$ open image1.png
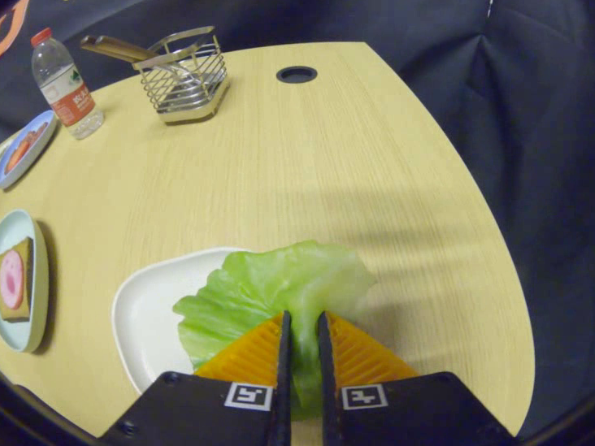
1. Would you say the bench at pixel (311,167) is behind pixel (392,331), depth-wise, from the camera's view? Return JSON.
{"answer": true}
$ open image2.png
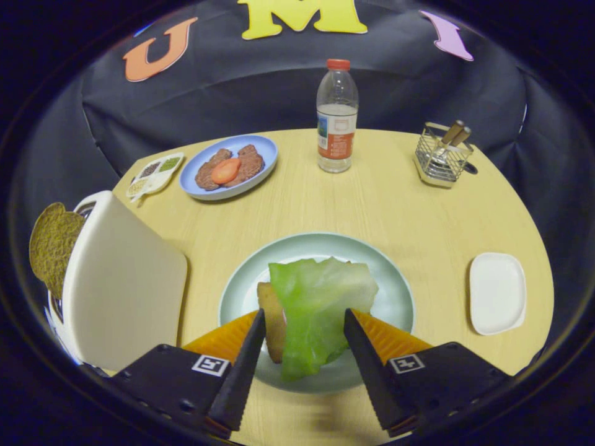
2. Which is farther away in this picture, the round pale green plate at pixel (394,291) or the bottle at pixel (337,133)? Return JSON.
{"answer": "bottle"}
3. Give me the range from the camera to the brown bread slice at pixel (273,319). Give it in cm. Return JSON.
{"answer_cm": 17.3}
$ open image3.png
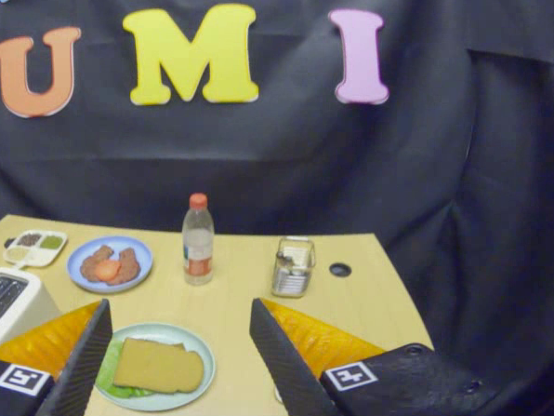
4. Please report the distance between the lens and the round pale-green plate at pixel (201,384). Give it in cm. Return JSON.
{"answer_cm": 38.3}
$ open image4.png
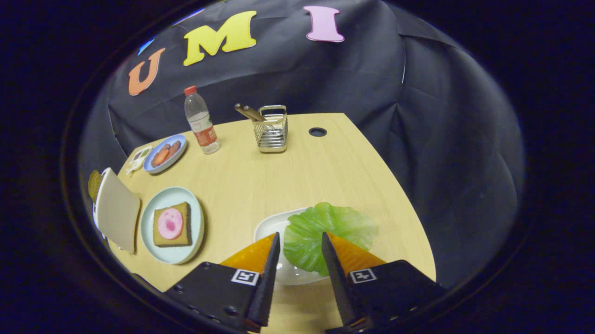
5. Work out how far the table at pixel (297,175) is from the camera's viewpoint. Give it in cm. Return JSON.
{"answer_cm": 32.3}
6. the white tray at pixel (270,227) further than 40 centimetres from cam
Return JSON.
{"answer": false}
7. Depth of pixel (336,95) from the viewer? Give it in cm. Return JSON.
{"answer_cm": 63.5}
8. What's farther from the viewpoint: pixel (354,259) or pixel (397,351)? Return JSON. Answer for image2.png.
{"answer": "pixel (354,259)"}
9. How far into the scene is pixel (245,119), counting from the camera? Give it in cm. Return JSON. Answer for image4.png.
{"answer_cm": 66.0}
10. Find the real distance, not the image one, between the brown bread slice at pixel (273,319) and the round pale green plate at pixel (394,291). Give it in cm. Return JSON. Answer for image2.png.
{"answer_cm": 13.3}
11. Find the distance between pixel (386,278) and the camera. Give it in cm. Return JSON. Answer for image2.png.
{"answer_cm": 20.5}
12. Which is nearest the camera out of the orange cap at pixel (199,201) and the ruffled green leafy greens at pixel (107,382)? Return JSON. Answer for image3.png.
{"answer": "ruffled green leafy greens"}
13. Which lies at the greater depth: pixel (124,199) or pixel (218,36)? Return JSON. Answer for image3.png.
{"answer": "pixel (124,199)"}
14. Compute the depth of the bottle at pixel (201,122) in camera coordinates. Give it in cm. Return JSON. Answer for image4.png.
{"answer_cm": 30.5}
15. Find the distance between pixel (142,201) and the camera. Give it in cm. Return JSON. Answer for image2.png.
{"answer_cm": 37.1}
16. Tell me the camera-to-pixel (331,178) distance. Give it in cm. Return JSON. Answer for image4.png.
{"answer_cm": 31.6}
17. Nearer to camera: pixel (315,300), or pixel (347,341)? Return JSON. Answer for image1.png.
{"answer": "pixel (347,341)"}
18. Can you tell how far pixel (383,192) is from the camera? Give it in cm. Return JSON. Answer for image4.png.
{"answer_cm": 28.0}
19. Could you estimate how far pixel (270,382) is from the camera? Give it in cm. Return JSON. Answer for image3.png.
{"answer_cm": 41.4}
